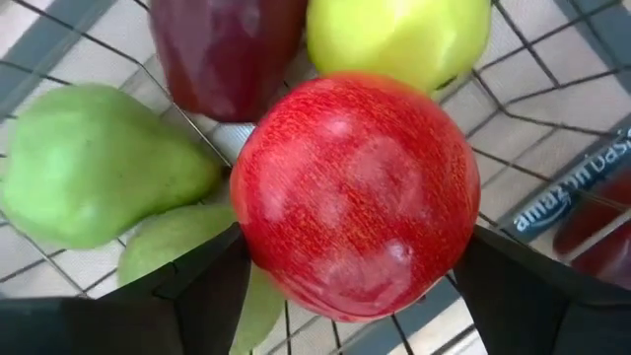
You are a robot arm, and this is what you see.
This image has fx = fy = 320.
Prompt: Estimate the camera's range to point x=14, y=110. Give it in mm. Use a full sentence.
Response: Point x=14, y=110 appears at a camera distance of 195 millimeters.

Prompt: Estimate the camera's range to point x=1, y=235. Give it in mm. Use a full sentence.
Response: Point x=1, y=235 appears at a camera distance of 207 millimeters.

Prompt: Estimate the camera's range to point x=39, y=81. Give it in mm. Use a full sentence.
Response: Point x=39, y=81 appears at a camera distance of 192 millimeters.

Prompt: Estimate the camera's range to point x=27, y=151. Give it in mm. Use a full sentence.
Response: Point x=27, y=151 appears at a camera distance of 125 millimeters.

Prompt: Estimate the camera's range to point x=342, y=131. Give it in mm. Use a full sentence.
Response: Point x=342, y=131 appears at a camera distance of 81 millimeters.

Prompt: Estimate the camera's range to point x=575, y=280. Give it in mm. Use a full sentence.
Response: Point x=575, y=280 appears at a camera distance of 64 millimeters.

